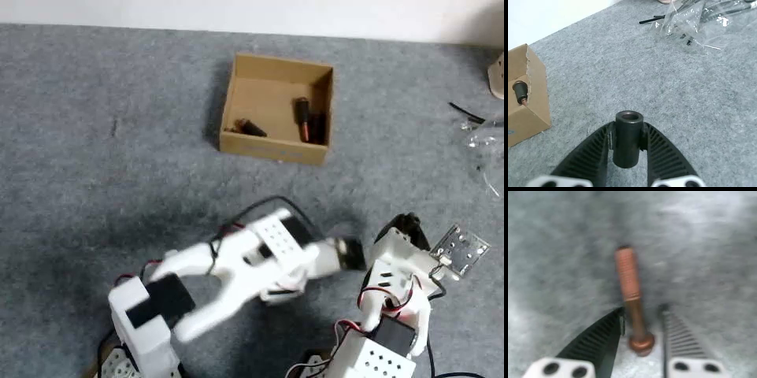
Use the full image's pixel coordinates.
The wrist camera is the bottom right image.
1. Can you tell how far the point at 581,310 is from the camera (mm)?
132 millimeters
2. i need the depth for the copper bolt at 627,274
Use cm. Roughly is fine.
11 centimeters
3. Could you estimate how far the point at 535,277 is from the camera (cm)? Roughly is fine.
12 centimeters
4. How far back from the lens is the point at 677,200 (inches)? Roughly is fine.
4 inches
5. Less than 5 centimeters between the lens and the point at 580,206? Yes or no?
no
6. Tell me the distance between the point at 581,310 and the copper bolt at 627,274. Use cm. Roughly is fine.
5 centimeters
